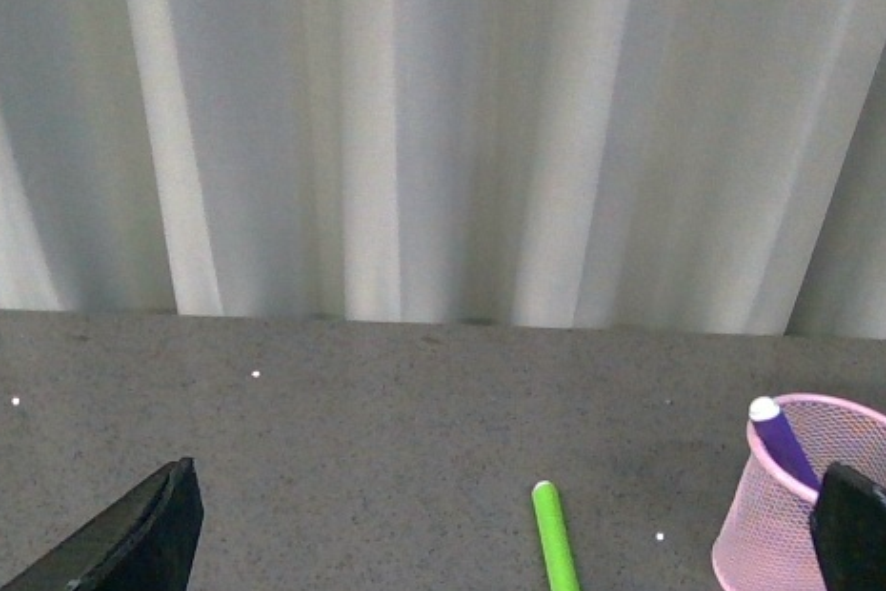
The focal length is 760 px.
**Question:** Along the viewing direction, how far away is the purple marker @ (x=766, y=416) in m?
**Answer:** 0.369 metres

